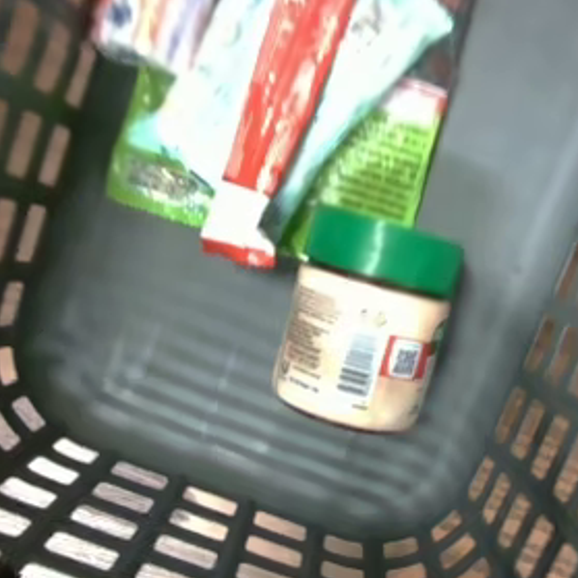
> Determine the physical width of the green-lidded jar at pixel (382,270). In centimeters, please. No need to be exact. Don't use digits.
Six centimetres.
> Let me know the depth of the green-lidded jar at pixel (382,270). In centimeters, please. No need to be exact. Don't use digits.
Twenty-six centimetres.
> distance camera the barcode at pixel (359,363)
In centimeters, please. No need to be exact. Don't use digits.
Twenty-seven centimetres.
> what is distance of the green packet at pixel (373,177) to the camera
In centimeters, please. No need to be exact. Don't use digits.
Thirty-one centimetres.
